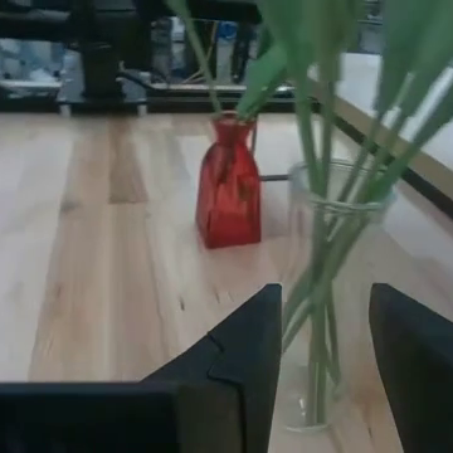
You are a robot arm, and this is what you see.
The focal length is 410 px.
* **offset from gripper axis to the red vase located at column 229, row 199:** Left 6.1 cm / down 4.5 cm
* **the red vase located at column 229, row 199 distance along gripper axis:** 24.4 cm
